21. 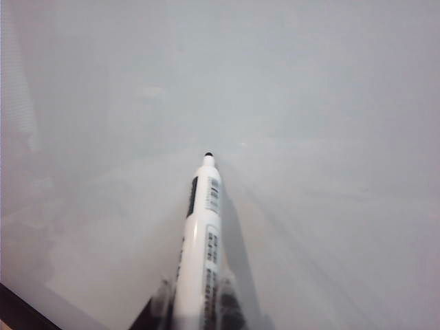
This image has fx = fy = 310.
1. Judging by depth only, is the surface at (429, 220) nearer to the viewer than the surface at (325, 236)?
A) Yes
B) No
A) Yes
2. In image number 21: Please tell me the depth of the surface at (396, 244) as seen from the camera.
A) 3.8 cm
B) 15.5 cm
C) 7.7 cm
B) 15.5 cm
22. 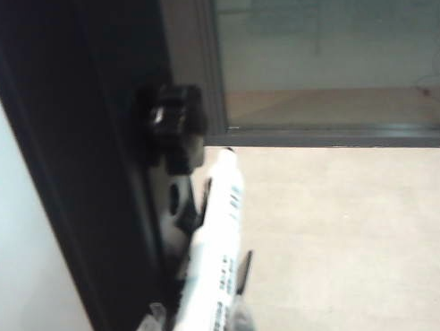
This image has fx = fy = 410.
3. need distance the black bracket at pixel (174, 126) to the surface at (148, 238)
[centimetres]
3.1 cm
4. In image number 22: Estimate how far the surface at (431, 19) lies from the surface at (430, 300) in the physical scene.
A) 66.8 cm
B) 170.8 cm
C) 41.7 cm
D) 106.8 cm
D) 106.8 cm
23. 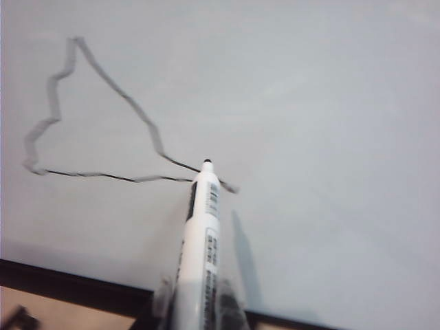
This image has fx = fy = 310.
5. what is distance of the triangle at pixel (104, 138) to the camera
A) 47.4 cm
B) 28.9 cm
B) 28.9 cm
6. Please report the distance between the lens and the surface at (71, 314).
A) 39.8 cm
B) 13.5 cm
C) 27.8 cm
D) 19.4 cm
A) 39.8 cm
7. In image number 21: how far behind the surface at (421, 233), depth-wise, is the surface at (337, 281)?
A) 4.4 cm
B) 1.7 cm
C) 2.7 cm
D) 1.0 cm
C) 2.7 cm
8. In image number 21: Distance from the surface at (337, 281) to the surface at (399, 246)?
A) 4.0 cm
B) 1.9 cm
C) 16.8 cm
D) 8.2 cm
A) 4.0 cm
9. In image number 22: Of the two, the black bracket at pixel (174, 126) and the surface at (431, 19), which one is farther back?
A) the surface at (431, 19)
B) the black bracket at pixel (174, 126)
A) the surface at (431, 19)
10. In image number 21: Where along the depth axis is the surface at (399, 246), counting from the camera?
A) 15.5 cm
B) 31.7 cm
A) 15.5 cm
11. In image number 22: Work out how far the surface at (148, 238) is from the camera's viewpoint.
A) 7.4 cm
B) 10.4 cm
B) 10.4 cm
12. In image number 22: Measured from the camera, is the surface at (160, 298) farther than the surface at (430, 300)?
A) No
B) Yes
A) No
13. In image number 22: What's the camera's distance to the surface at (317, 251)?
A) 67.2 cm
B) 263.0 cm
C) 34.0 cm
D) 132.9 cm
D) 132.9 cm
